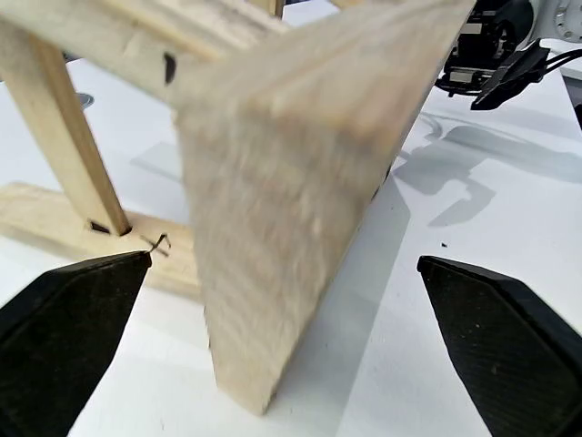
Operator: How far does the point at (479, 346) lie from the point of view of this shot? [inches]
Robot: 2.7
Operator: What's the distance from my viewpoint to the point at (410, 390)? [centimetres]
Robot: 14.5
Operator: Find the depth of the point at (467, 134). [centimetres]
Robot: 33.9
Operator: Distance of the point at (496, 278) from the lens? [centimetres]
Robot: 7.5
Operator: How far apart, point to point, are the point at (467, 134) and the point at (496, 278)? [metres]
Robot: 0.340
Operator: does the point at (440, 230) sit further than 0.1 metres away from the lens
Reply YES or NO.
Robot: YES
